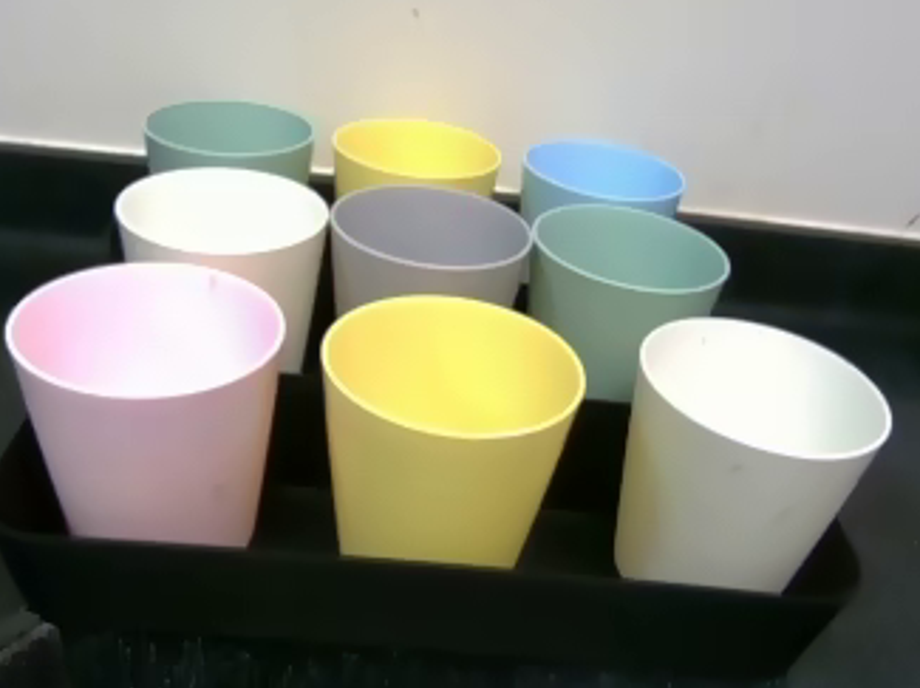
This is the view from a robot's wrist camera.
How far apart are the black tray at (x=420, y=607) and the white cup at (x=754, y=448) in real space, point to point? Answer: 10.7 cm.
i need the depth for the pink cup at (x=148, y=406) Answer: 23.4 cm.
Does a 3.3 cm opening suffice to grasp the pink cup at (x=148, y=406) across its width? (Y/N) Answer: N.
Width of the white cup at (x=754, y=448) greater than 3 cm? (Y/N) Answer: Y.
depth from camera for the black tray at (x=420, y=607) Answer: 27.5 cm.
